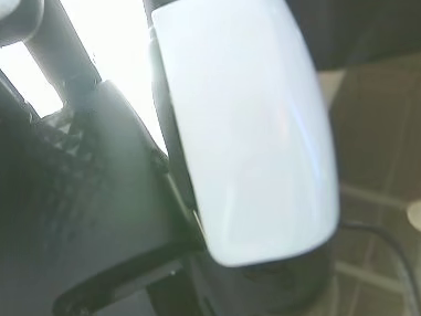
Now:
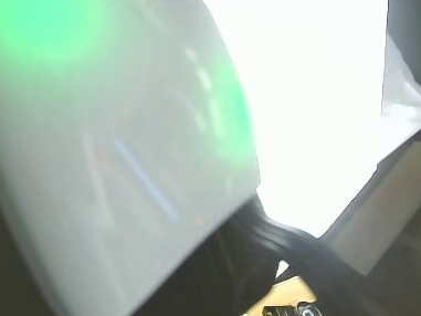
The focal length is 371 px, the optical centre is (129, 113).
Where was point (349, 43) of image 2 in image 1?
out of view
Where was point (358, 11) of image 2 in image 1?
out of view
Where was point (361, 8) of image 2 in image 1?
out of view
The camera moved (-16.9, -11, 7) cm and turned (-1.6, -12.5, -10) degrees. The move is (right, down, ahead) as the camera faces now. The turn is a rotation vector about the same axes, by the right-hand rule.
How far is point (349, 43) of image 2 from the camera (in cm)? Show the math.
In image 1: out of view, so can't triangulate
Estimated depth ≈ 46.8 cm
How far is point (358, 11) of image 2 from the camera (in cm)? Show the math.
In image 1: out of view, so can't triangulate
Estimated depth ≈ 45.0 cm
